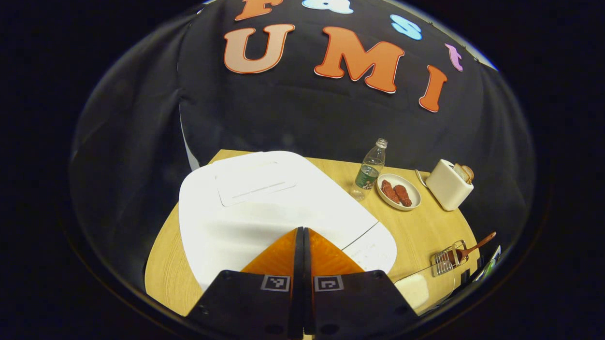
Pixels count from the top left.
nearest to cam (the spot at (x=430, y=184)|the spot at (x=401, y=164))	the spot at (x=430, y=184)
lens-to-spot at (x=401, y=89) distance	500 mm
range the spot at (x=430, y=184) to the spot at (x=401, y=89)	559 mm
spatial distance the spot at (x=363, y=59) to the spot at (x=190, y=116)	945 mm
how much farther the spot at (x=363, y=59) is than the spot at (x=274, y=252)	328 mm
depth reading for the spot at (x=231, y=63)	489 mm
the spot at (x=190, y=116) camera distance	674 mm
